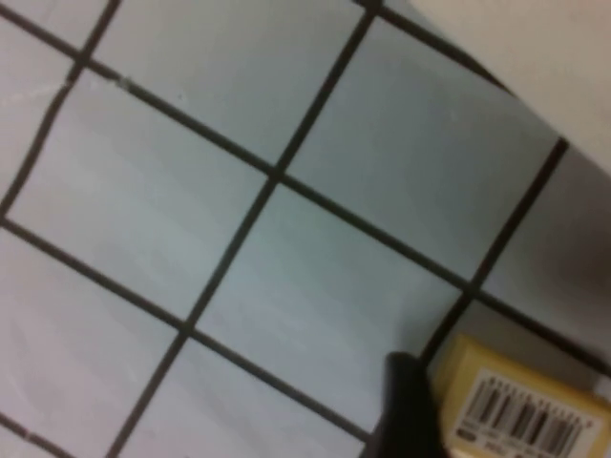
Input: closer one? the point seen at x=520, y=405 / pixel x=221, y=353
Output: The point seen at x=520, y=405 sits closer.
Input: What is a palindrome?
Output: A palindrome is a word or phrase that reads the same forwards and backwards.
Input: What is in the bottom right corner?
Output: It is a yellowish object with a white barcode label on it.
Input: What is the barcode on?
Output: A yellowish object.
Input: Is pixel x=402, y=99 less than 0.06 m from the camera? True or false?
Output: False.
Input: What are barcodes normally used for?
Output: They are scanned to identify an item, for example at a checkout.
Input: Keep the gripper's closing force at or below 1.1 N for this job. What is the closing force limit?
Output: The closing force limit is 1.1 N.
